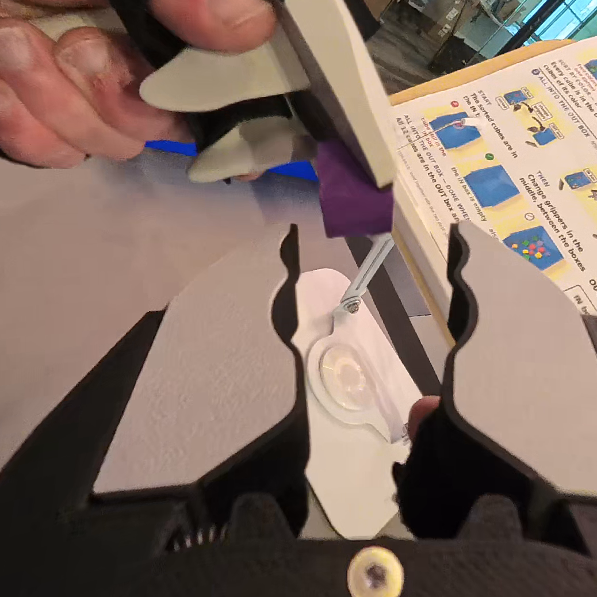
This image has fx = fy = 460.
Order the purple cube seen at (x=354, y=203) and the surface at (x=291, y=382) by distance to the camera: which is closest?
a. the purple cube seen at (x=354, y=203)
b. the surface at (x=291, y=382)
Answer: b.
